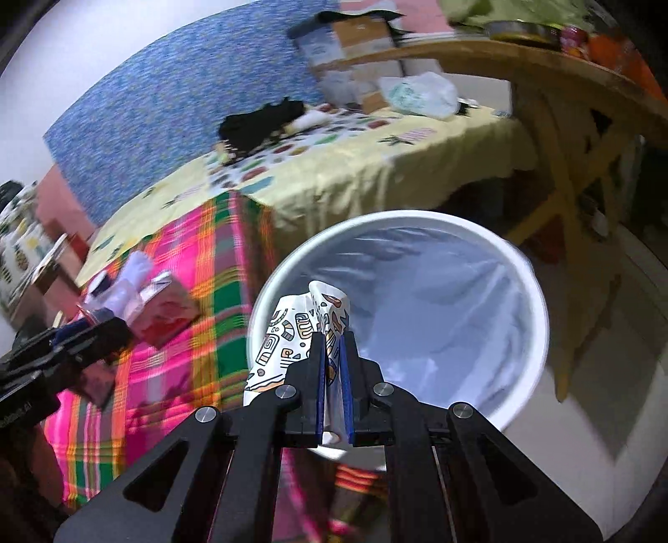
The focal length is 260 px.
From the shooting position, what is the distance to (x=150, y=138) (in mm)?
1006

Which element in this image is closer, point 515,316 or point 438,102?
point 515,316

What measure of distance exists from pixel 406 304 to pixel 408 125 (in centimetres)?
71.7

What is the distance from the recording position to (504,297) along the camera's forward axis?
18.7cm

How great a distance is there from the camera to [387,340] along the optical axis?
1.070 ft

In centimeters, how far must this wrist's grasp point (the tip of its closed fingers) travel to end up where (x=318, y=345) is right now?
2.6

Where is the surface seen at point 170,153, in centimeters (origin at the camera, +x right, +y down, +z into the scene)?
(-87.0, -68.8, 111.7)

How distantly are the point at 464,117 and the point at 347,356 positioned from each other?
0.932 m

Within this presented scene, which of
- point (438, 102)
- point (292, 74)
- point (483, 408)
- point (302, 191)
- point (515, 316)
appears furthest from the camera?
point (292, 74)

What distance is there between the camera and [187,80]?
900 mm

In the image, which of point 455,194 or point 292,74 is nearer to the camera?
point 455,194

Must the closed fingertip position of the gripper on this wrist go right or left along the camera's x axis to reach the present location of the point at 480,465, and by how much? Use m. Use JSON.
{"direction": "right", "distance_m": 0.037}

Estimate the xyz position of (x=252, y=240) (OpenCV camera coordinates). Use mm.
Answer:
(-112, -56, 374)

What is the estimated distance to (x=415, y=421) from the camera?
6.2cm

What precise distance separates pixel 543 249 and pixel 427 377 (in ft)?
2.644

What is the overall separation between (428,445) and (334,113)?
1.380m

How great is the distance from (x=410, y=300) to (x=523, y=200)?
2.825ft

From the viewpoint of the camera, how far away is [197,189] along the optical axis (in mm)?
846

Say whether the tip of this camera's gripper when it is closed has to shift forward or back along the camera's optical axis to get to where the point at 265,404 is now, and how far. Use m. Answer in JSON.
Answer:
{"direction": "back", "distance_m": 0.058}

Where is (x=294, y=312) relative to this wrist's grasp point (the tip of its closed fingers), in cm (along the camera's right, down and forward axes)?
(-2.0, -1.7, 1.4)

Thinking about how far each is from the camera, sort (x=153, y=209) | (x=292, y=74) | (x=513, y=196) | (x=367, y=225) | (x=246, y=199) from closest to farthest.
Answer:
(x=367, y=225)
(x=246, y=199)
(x=513, y=196)
(x=153, y=209)
(x=292, y=74)

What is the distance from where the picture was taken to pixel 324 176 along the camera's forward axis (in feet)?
1.902

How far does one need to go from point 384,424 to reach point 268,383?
72mm

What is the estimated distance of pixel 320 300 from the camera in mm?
134

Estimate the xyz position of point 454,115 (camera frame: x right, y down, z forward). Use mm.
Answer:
(446, -564, 684)

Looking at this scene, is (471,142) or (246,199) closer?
(246,199)

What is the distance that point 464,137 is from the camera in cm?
58.5
